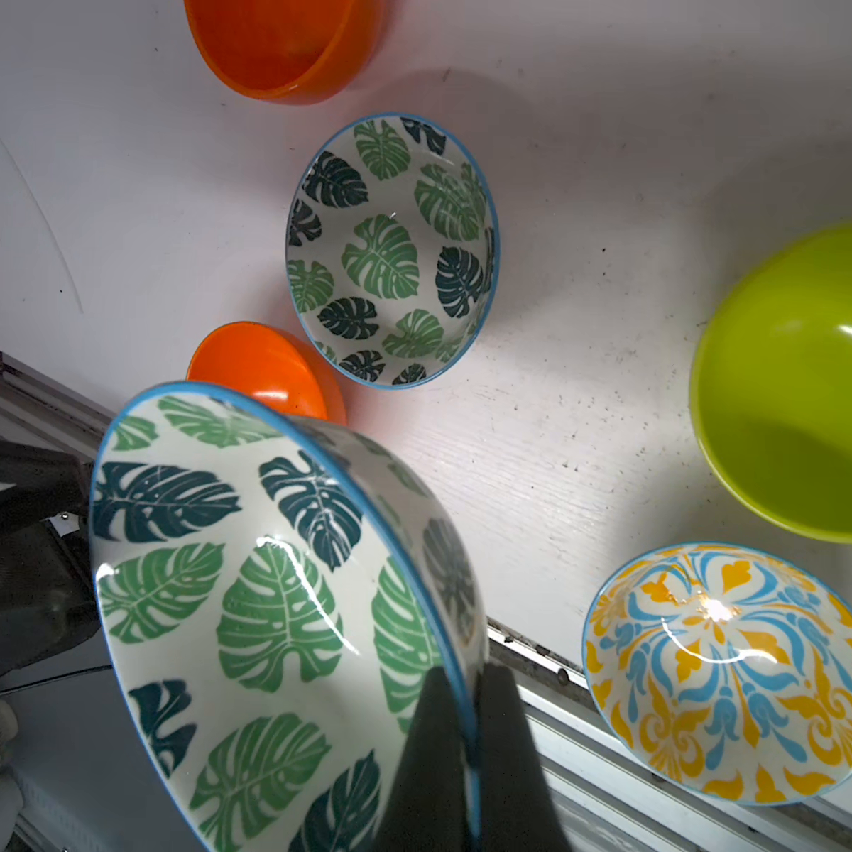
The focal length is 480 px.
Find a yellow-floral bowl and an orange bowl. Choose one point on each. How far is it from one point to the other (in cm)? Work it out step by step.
Yellow-floral bowl: at (732, 661), depth ≈ 26.0 cm
Orange bowl: at (282, 51), depth ≈ 26.1 cm
Difference across the image ≈ 39.5 cm
Depth difference = 26.1 − 26.0 = 0.1 cm
Distance = √(difference across the image² + depth difference²) = √(39.5² + 0.1²) = 39.5 cm
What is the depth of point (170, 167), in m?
0.340
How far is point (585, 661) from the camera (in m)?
0.235
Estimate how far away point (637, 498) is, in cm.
26.5
